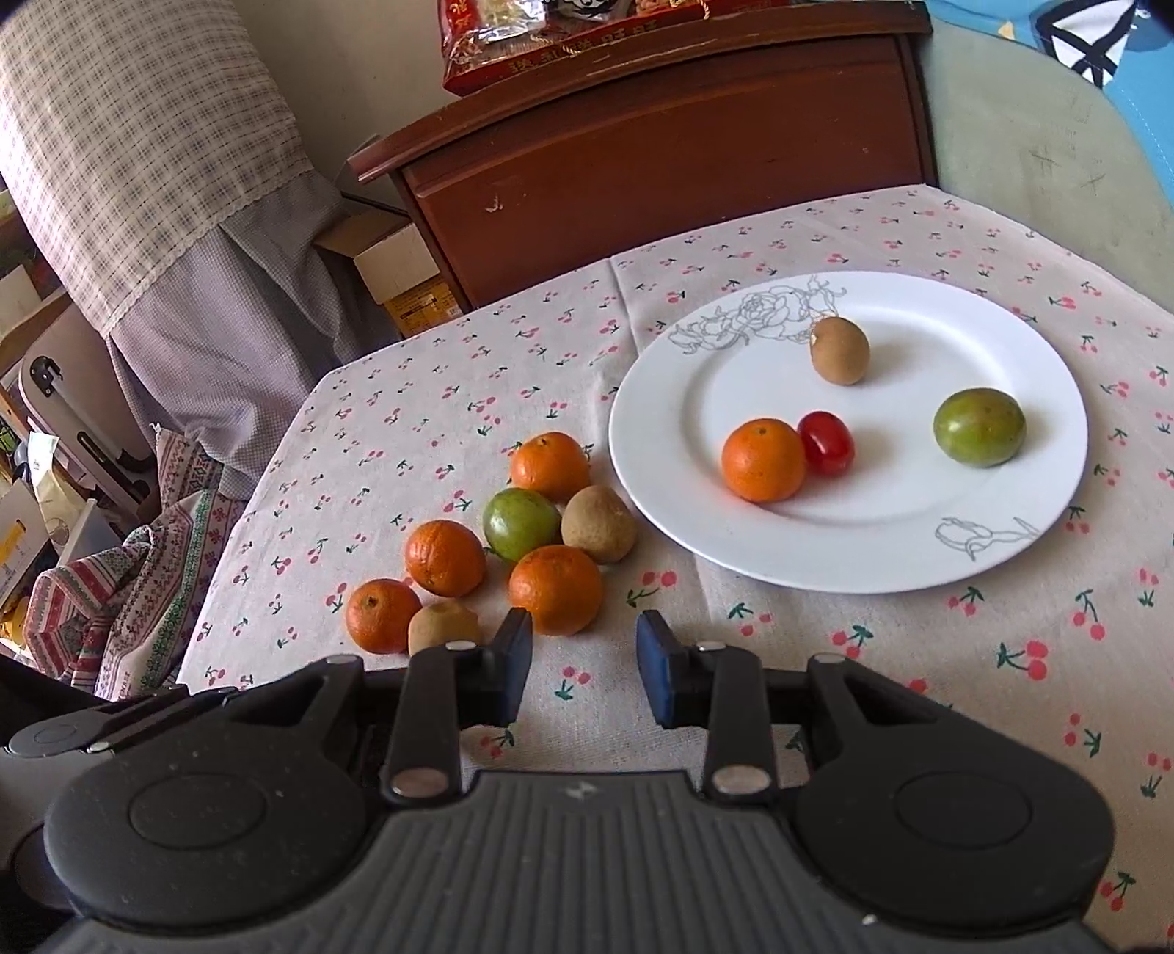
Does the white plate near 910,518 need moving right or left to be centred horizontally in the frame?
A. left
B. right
A
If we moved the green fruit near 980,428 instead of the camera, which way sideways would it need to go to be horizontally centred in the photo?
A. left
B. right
A
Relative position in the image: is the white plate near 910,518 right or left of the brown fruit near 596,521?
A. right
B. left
A
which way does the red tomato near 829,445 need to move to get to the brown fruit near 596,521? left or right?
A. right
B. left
B
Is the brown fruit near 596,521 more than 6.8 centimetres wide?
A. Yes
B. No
B
